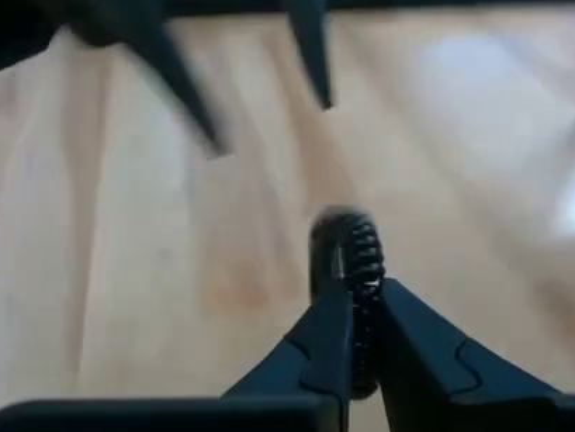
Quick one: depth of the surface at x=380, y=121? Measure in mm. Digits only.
295
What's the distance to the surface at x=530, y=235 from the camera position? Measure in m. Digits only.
0.215
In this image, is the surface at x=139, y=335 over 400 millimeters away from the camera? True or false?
False
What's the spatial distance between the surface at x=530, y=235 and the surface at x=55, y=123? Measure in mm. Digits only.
278
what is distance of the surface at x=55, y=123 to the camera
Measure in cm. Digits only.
29.1
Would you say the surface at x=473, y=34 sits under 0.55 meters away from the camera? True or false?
True
